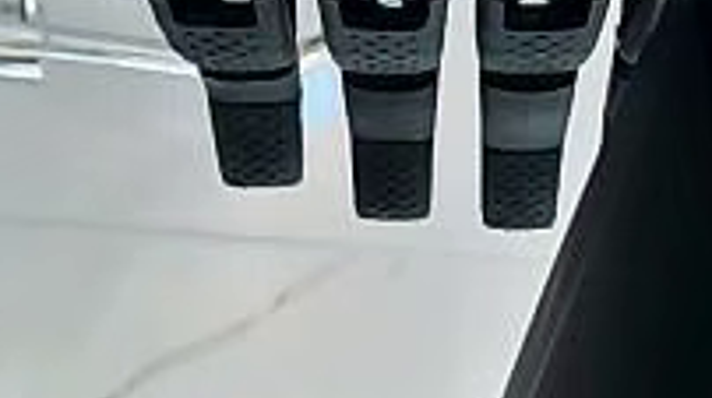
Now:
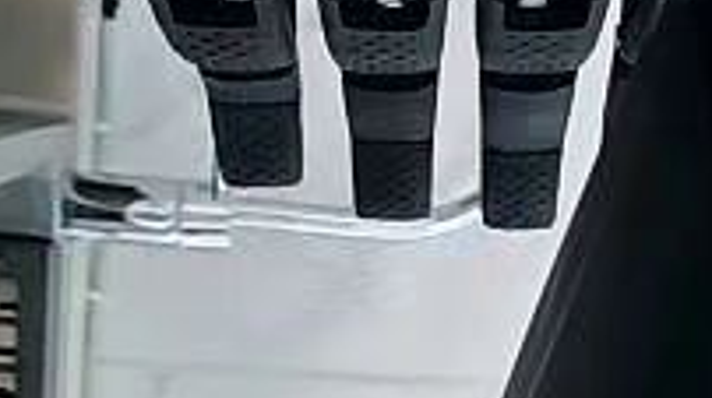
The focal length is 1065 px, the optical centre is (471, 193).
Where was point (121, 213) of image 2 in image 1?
out of view
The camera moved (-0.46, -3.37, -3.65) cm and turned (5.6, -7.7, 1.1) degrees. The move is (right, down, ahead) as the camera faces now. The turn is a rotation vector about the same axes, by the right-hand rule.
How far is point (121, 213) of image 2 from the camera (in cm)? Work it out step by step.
Same point in image 1: out of view, so can't triangulate
Estimated depth ≈ 73.3 cm
